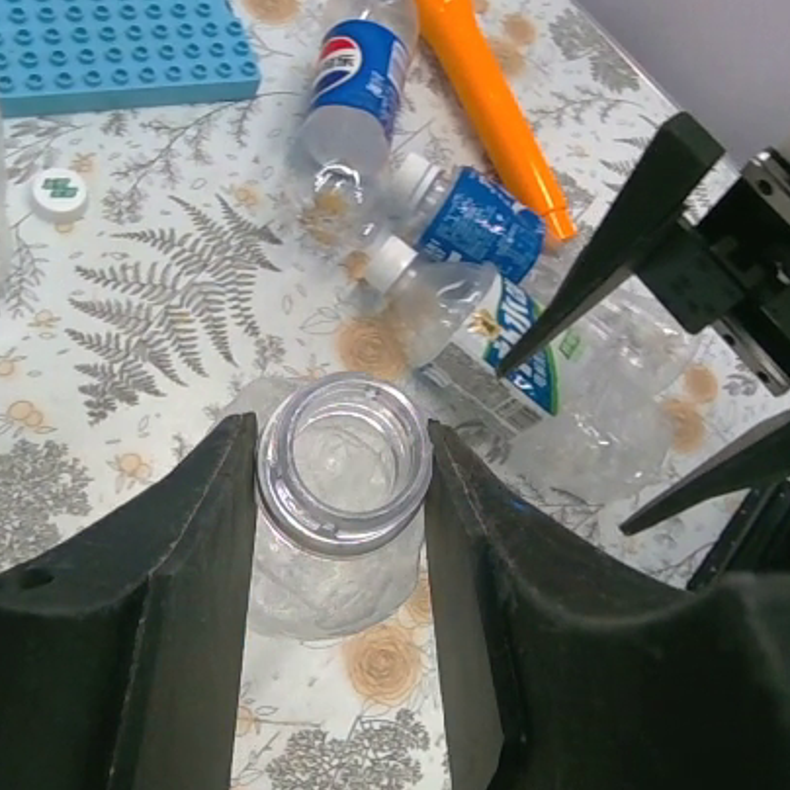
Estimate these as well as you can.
How far is the white cap at (59, 192) from me, looking through this camera? [centimeters] Answer: I'd say 41.9 cm.
Tell me how wide the white cap at (59, 192) is. [centimeters] Answer: 2.8 cm wide.
